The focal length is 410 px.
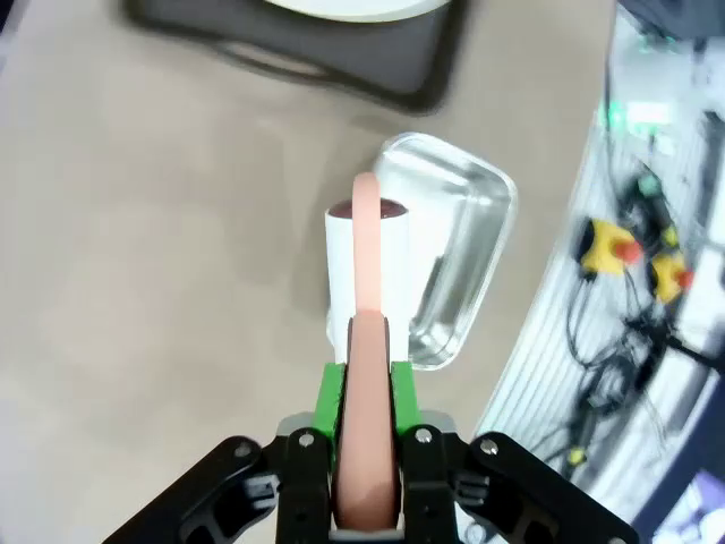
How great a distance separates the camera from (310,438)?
10.7 cm

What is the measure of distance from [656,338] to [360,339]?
67.1 centimetres

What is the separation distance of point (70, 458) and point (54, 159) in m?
0.313

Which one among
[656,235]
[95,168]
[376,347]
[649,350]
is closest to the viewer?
[376,347]

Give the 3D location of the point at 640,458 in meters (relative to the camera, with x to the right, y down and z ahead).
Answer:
(0.717, 0.463, 0.813)

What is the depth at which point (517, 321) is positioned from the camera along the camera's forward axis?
443mm

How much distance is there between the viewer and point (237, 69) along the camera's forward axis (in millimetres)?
296

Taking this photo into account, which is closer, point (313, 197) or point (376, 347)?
point (376, 347)

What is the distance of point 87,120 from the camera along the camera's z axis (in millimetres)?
270

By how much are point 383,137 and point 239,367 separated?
0.247 meters

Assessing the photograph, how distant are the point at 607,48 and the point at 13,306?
0.707 m

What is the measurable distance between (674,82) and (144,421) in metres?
0.830

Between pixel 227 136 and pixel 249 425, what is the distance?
10.84 inches

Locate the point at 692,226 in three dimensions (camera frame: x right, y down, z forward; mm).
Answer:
(759, -119, 720)

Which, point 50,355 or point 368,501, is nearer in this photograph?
point 368,501

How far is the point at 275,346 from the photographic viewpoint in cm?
37.2

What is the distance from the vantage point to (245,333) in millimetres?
361

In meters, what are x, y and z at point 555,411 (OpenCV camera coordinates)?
(0.381, 0.263, 0.719)

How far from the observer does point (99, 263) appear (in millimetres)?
306

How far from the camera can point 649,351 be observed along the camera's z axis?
73.9 cm

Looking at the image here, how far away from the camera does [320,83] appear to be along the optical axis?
12.24 inches

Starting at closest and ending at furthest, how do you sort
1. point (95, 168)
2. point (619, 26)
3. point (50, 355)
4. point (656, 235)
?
point (95, 168) → point (50, 355) → point (619, 26) → point (656, 235)
